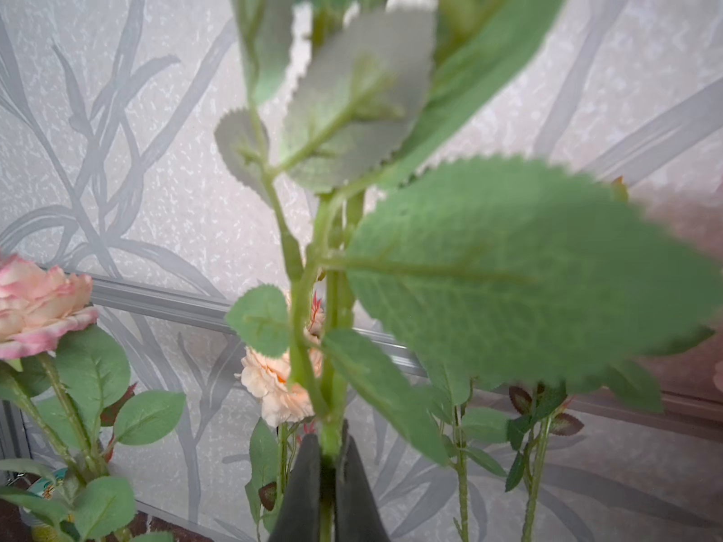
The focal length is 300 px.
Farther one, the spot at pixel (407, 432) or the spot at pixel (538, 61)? spot at pixel (538, 61)
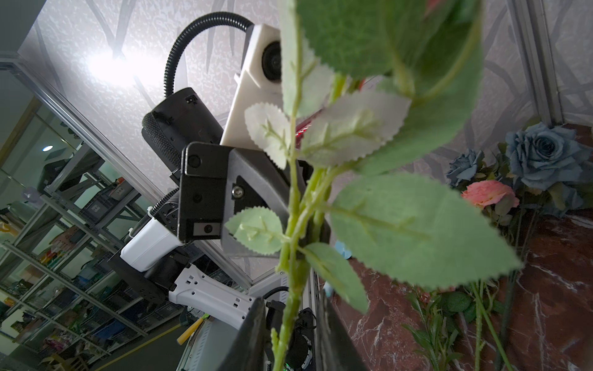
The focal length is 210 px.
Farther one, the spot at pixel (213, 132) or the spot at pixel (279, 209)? spot at pixel (213, 132)
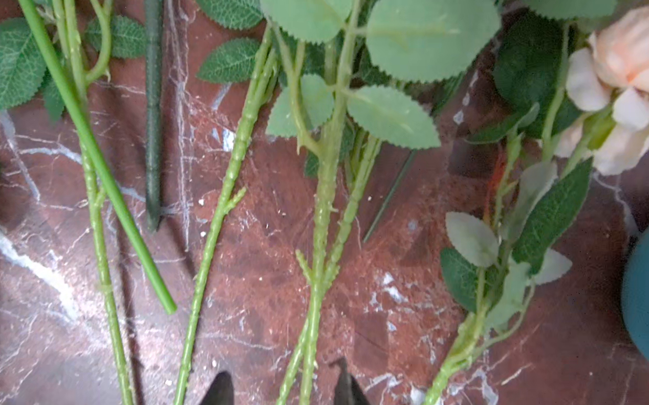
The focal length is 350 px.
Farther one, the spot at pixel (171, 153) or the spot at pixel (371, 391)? spot at pixel (371, 391)
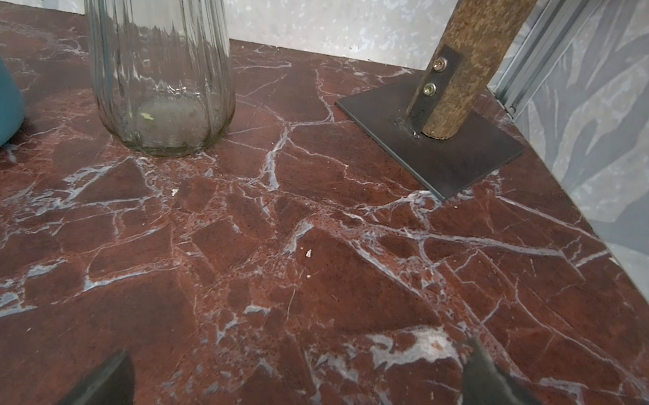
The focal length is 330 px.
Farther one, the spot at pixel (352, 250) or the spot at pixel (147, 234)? spot at pixel (352, 250)
